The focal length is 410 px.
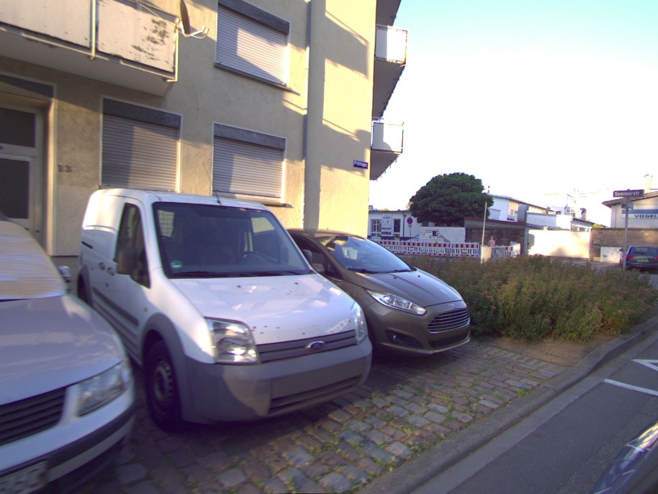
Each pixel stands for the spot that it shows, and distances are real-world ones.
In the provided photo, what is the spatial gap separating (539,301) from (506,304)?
44 centimetres

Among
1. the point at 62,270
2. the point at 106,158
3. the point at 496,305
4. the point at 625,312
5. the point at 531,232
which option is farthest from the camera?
the point at 531,232

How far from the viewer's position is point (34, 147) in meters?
7.09

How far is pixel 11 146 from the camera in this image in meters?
6.91

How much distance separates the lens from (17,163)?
7.04 meters

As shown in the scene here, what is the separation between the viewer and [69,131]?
7.01 m

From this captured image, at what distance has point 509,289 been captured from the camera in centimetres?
615

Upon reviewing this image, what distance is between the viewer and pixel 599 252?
2864 cm

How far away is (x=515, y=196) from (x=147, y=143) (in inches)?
2100

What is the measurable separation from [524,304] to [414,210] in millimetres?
34087

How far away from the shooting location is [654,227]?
2670cm

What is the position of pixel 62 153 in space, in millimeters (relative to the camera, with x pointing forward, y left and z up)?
(6951, 4682, 1580)

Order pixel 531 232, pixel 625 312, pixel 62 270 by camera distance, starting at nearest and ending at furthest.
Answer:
1. pixel 62 270
2. pixel 625 312
3. pixel 531 232

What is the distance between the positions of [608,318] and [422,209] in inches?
1229

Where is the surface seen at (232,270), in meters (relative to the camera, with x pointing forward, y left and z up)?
(3.54, 0.85, -0.19)

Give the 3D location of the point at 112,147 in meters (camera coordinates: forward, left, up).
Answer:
(7.60, 4.14, 1.82)

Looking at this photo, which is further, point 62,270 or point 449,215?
point 449,215

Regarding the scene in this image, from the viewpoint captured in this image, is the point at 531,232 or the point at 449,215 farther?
the point at 449,215

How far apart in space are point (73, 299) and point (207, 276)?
930mm

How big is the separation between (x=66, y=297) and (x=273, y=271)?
161 cm

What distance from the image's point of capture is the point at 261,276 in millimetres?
3508

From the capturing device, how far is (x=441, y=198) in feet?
118

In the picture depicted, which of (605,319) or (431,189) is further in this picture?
(431,189)
